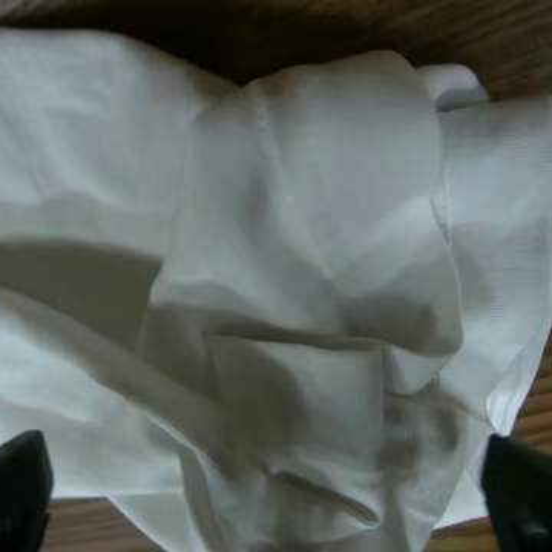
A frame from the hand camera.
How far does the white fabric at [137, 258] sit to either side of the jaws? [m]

left by 0.037

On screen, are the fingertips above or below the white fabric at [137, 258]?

below

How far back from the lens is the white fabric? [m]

0.131

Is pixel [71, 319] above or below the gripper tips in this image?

above

